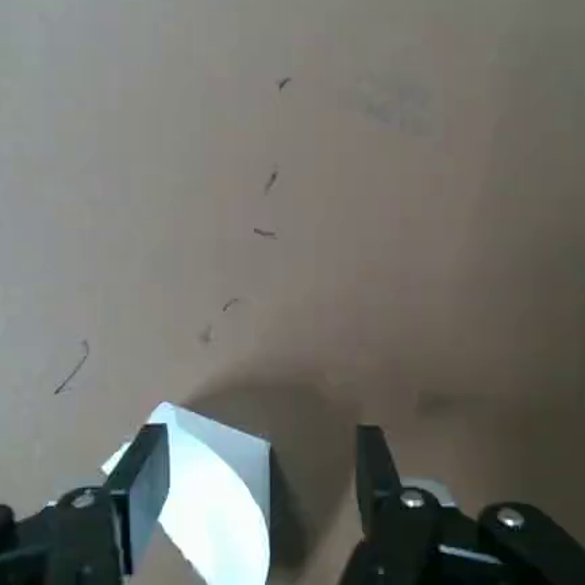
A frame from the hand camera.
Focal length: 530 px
how far away is the white filter paper at x=215, y=491 from the camera in this shot
Report lengths in inches. Round it. Write numbers in words.
=> six inches
For the tool to point directly at the white filter paper at x=215, y=491, does it move up or down in the camera picture?
=> down
Which direction, left or right, aligns the end effector with the white filter paper at x=215, y=491?
=> left
